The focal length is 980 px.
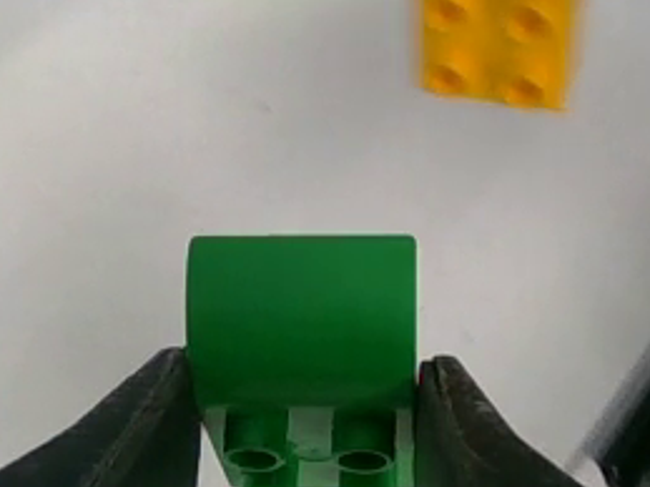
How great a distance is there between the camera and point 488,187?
0.406 meters

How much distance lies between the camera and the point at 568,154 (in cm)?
43.9

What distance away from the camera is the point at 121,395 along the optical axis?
124 millimetres

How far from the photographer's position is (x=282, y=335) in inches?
5.40

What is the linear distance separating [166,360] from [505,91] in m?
0.081

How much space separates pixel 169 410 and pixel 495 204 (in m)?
0.302

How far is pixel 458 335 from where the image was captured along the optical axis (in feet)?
1.296

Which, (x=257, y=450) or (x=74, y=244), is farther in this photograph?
(x=74, y=244)

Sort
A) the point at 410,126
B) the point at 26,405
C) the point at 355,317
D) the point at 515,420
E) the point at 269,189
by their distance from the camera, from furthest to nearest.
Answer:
the point at 515,420 > the point at 410,126 > the point at 269,189 > the point at 26,405 > the point at 355,317

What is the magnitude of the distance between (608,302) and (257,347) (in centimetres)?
35.4

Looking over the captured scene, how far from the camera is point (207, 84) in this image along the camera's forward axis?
317 millimetres

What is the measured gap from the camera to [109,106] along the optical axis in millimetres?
295

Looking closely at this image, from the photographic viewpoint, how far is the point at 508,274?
0.415 m

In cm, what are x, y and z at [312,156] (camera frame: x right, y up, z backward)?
(-0.4, 3.0, -34.5)

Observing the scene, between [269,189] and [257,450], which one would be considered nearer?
[257,450]

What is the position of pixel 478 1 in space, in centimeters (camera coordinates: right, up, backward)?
(2.7, 4.2, -17.3)

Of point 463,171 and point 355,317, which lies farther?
point 463,171

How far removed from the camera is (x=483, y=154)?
40.3cm

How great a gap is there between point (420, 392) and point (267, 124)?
0.213m

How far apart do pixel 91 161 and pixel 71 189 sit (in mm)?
11

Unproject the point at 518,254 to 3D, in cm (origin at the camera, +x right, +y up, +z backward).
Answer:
(8.2, -0.5, -41.8)

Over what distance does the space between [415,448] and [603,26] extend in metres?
0.360

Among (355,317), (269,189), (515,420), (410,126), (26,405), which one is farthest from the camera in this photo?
(515,420)
